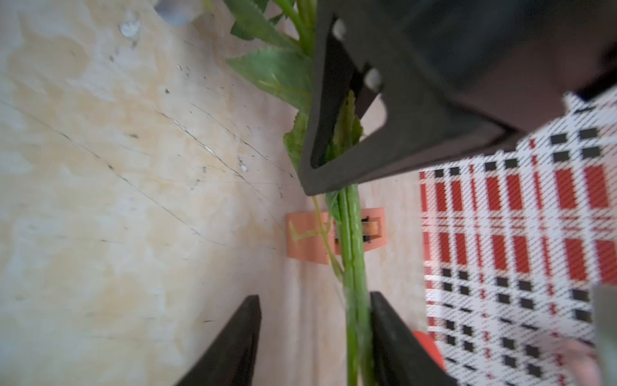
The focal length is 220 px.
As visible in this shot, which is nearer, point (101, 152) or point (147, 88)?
point (101, 152)

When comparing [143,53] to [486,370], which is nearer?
[143,53]

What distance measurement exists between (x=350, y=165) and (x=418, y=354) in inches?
2.32

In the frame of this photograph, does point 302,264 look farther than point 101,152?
Yes

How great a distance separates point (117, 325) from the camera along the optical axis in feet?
0.446

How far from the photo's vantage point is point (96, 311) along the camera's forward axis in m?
0.130

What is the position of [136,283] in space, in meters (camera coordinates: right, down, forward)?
(-0.117, 0.058, 0.144)

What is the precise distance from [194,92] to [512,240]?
1.934 feet

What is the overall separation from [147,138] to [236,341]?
0.147m

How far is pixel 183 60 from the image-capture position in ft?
0.575

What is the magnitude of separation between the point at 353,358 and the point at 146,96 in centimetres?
20.0

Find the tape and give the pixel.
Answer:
(306, 238)

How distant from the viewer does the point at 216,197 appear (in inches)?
7.27

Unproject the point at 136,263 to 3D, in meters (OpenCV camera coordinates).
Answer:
(-0.117, 0.046, 0.145)

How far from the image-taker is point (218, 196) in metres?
0.186

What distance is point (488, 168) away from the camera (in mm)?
472

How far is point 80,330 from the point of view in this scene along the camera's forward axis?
0.410 feet

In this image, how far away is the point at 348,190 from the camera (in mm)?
100
